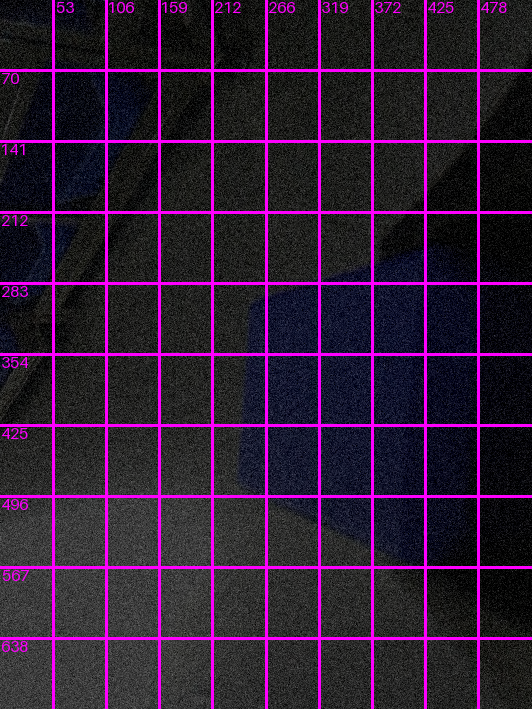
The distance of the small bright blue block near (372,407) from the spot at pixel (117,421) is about 2.55 meters.
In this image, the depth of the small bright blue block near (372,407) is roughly 0.10 meters.
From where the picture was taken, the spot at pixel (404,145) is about 1.39 meters away.
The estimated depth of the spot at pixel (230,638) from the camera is 2.08 meters.
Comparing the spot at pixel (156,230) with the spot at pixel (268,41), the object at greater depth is the spot at pixel (156,230).
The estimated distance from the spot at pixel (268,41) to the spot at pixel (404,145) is 0.50 meters.
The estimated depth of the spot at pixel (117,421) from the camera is 2.58 meters.
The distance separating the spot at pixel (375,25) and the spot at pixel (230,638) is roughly 1.70 meters.
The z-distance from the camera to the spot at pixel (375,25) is 1.41 meters.
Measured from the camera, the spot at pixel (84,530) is 2.99 meters away.
